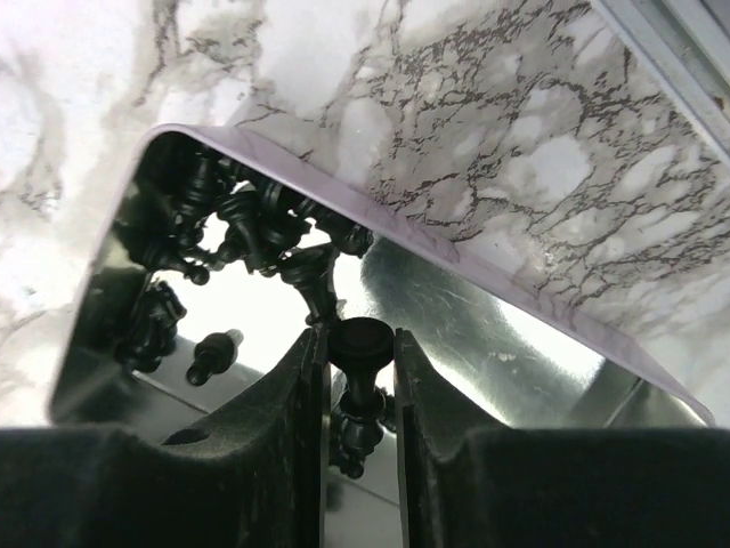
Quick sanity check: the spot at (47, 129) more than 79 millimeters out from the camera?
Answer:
yes
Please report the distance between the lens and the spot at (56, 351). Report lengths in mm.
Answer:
215 millimeters
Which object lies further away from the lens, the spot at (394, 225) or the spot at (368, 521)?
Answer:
the spot at (368, 521)
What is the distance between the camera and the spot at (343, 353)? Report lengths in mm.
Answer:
139 millimeters
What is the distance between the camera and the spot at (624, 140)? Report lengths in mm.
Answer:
171 millimeters
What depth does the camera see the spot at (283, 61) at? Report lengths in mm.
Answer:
175 millimeters
